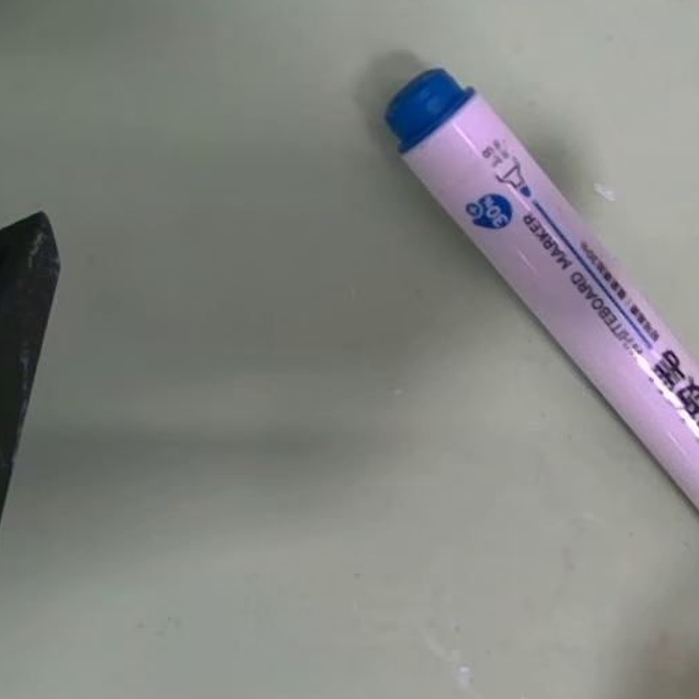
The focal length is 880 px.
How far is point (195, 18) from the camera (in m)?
0.150
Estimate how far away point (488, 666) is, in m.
0.166
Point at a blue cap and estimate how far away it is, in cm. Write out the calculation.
Pixel: (426, 103)
Edges: (393, 131), (452, 79)
Size in pixels = √((452 - 393)² + (131 - 79)²) = 79 px
Physical size ≈ 1.3 cm
Distance from the camera = focal length · physical size / size in pixels = 880 · 1.3 / 79 = 14.5 cm
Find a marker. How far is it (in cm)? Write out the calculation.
Pixel: (481, 174)
Edges: (623, 420), (694, 361)
Size in pixels = √((694 - 623)² + (420 - 361)²) = 92 px
Physical size ≈ 1.6 cm
Distance from the camera = focal length · physical size / size in pixels = 880 · 1.6 / 92 = 15.3 cm
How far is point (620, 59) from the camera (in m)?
0.157
